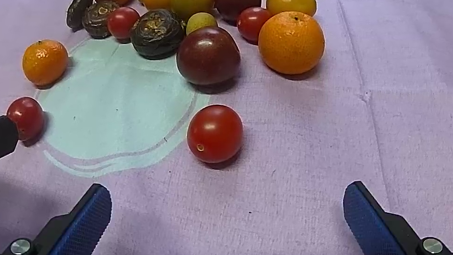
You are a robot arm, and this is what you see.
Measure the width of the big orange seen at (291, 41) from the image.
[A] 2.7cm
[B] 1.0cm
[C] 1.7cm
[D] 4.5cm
[D] 4.5cm
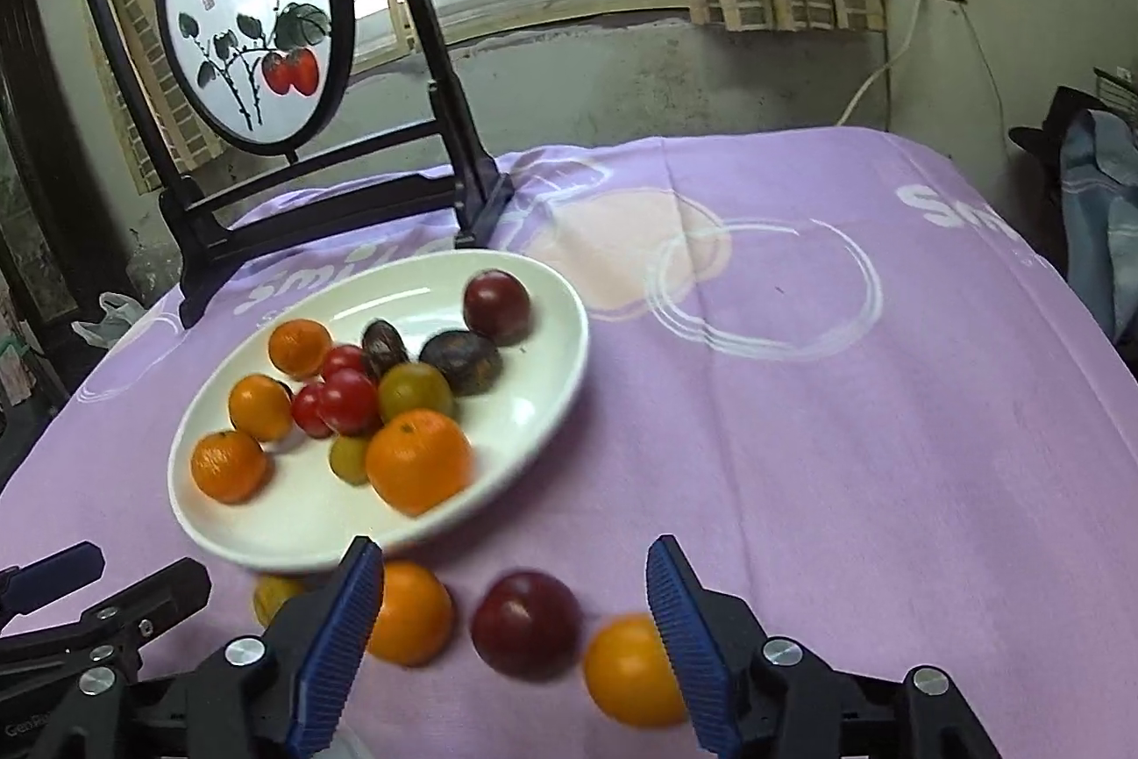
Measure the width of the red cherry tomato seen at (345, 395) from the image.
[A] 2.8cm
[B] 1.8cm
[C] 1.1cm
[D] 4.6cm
[A] 2.8cm
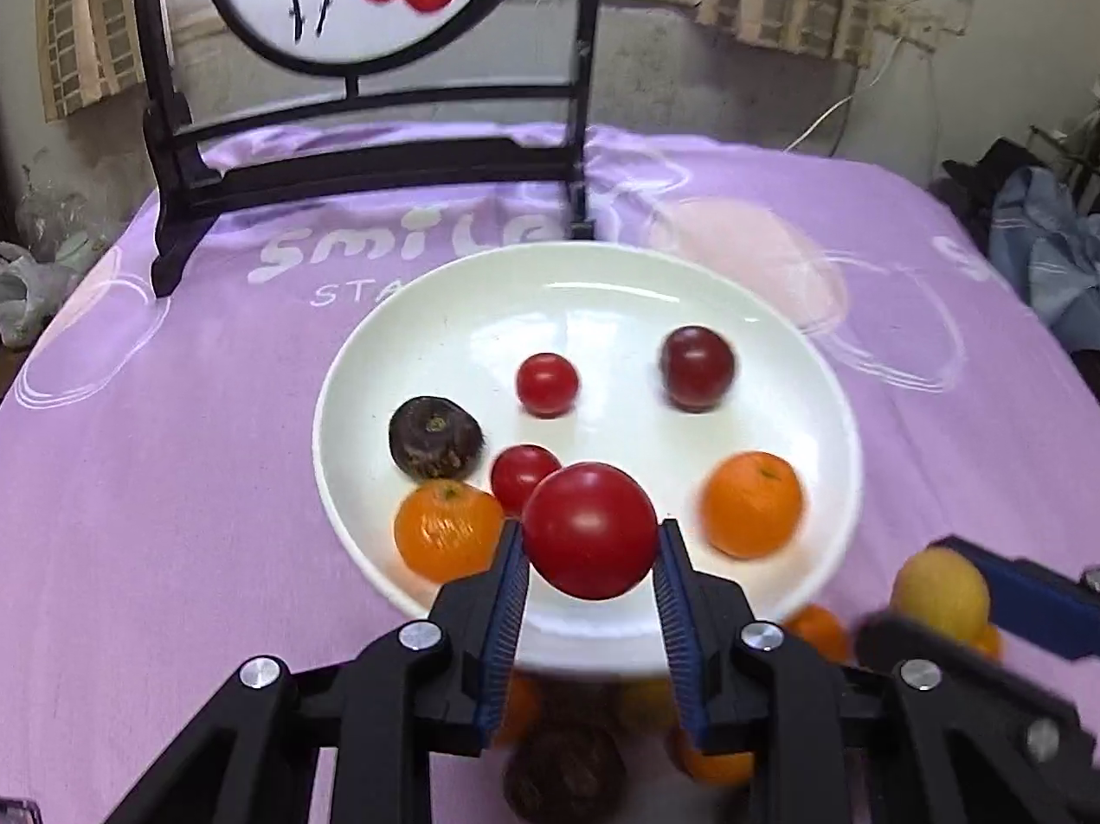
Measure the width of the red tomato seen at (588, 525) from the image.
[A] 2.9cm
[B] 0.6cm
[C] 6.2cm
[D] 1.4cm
[A] 2.9cm
